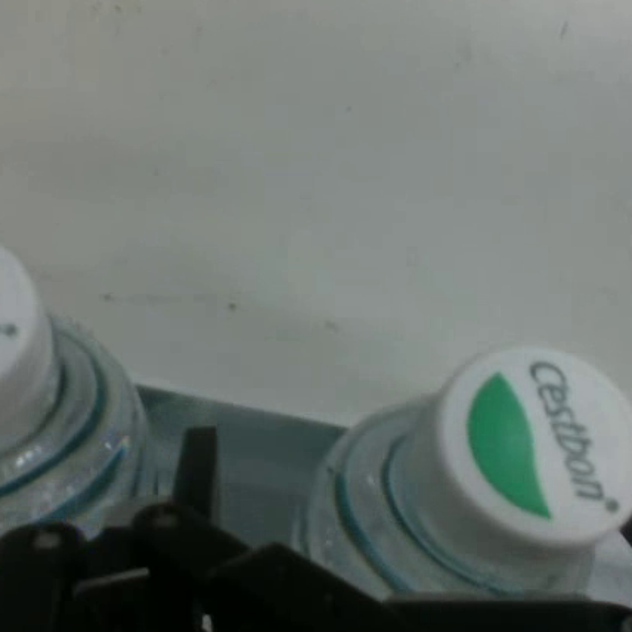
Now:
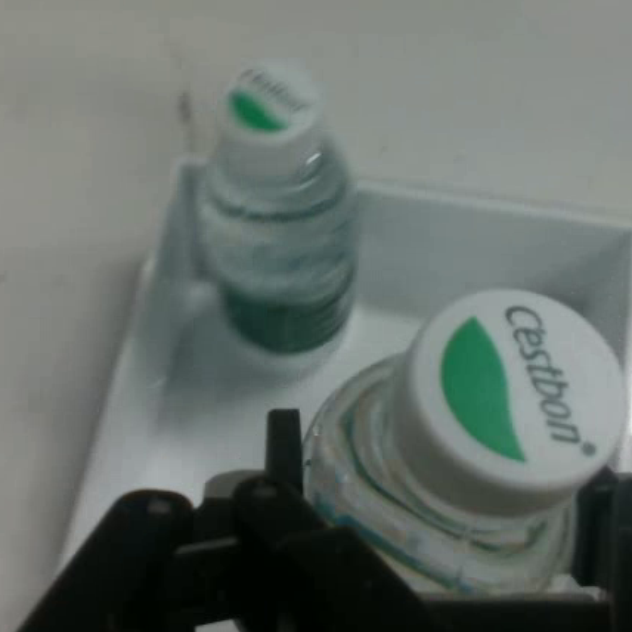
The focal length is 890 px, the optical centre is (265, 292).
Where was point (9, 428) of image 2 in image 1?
out of view
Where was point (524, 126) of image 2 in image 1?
[422, 290]
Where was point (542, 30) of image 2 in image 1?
[445, 165]
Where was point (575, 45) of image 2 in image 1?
[486, 186]
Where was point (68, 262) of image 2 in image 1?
out of view
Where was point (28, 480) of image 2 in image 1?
out of view
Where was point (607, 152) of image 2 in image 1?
[528, 332]
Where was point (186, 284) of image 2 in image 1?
out of view
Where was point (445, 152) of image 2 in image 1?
[317, 320]
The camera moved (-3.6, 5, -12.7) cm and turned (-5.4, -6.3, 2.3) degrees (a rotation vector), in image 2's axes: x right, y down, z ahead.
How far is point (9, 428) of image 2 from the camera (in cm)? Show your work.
Same point in image 1: out of view, so can't triangulate
Depth by eye ≈ 42.7 cm
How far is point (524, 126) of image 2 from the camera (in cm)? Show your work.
Same point in image 1: (422, 290)
Lens distortion: small
Without the rotation = (422, 290) rotated by (5.4, 6.3, -2.3) degrees = (525, 196)
Shift in y = 196 - 126 = 70 px
Pixels from centre = 196 - 292 = -96 px
Depth = (focal length * move down - pixels from centre * move ahead) / shift = (890 * 5 - (-96) * (-12.7)) / 70 = (4450 - 1219.2) / 70 = 3230.8 / 70 = 46.2 cm
